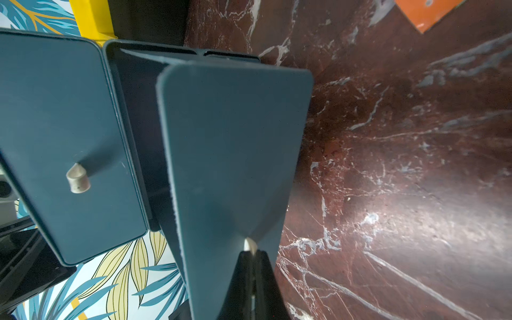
Q1. what's the forward distance to the top drawer @ (69, 132) from the fingertips along the tool axis
A rough figure will do.
A1. 7 cm

Q2. You're looking through the wrist camera. How would you move to aim straight at the top drawer @ (69, 132)? A rough figure will do.
A2. 14 cm left, 4 cm up

